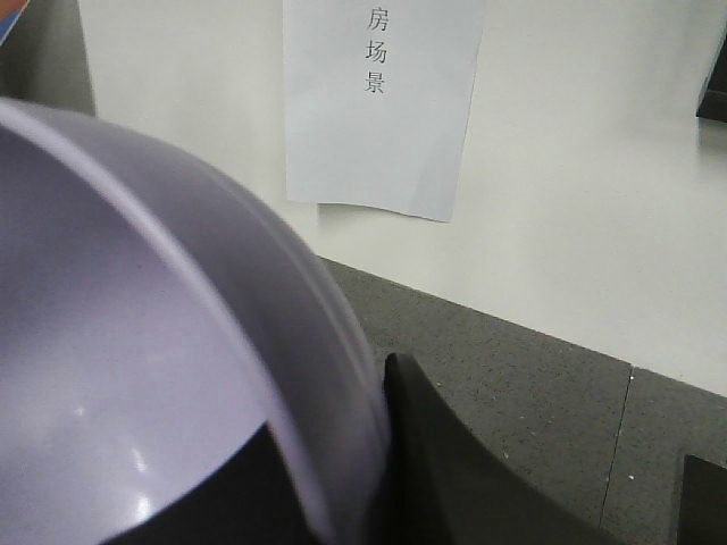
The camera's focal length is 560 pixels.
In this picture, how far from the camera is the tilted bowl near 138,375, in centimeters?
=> 15.5 centimeters
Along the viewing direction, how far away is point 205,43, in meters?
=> 0.721 meters
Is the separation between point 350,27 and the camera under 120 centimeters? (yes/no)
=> yes
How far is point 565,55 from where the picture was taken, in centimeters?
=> 52.5 centimeters
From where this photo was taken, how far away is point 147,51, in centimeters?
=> 77.6 centimeters
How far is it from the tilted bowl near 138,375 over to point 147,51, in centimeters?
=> 73.1 centimeters
